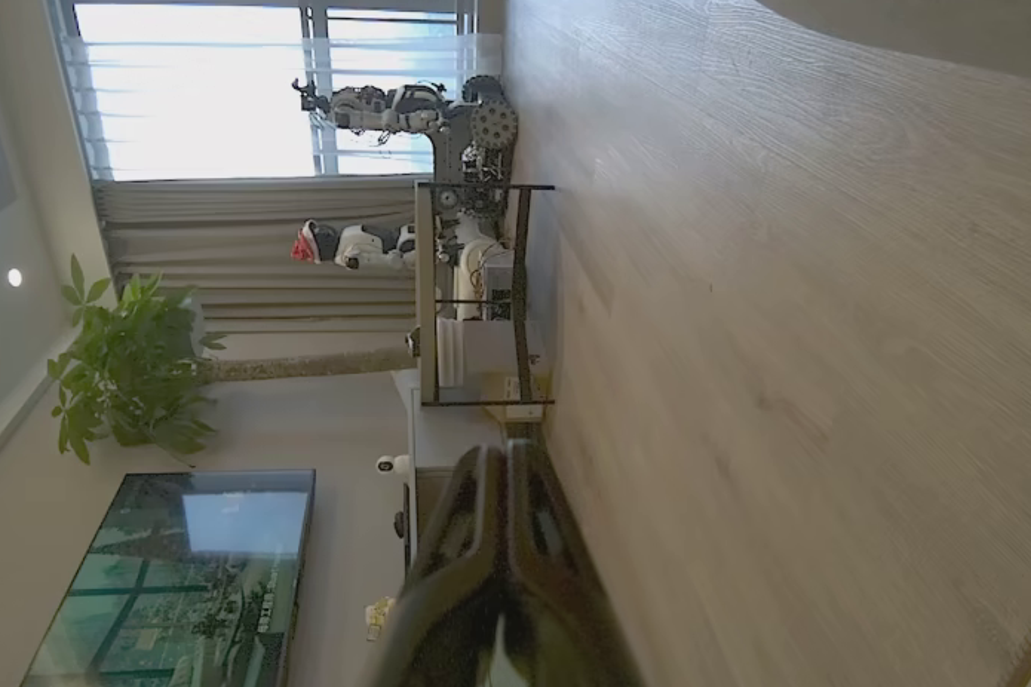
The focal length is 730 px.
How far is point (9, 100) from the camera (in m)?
3.71
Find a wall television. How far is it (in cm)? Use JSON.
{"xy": [160, 616], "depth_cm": 264.6}
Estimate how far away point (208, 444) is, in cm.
345.4
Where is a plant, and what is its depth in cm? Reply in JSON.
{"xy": [129, 362], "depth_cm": 361.9}
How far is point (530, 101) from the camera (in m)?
2.95
